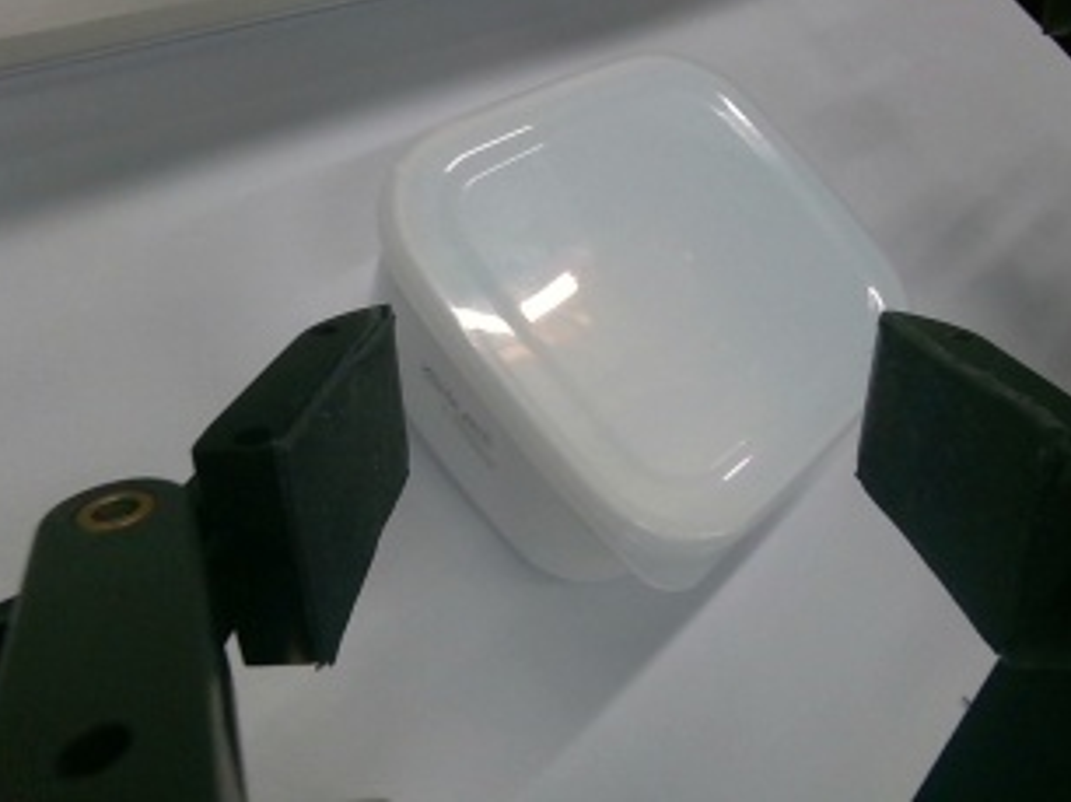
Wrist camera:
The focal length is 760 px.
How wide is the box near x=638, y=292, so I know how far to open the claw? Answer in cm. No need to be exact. 11 cm.
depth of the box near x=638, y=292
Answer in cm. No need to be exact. 17 cm.
